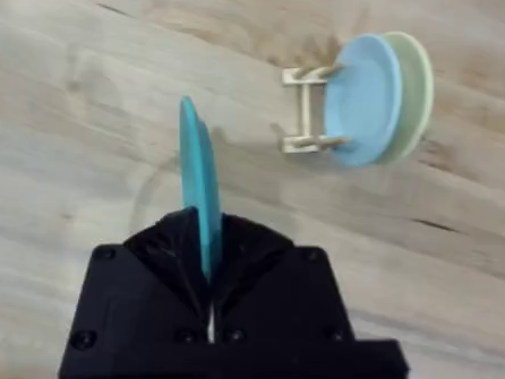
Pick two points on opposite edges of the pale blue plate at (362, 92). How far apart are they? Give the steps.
Physical size ≈ 11.1 cm
Edge pixels: (353, 167), (372, 35)
Size in the image = √((372 − 353)² + (167 − 35)²) = 133 px
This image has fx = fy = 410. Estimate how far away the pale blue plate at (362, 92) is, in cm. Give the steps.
Distance from the camera = focal length × physical size / size in the image = 410 × 11.1 / 133 = 34.2 cm
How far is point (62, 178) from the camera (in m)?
0.416
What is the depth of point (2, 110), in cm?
40.8
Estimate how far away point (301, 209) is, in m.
0.436
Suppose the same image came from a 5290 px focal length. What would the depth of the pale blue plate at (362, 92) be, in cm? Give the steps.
Distance from the camera = focal length × physical size / size in the image = 5290 × 11.1 / 133 = 441.5 cm
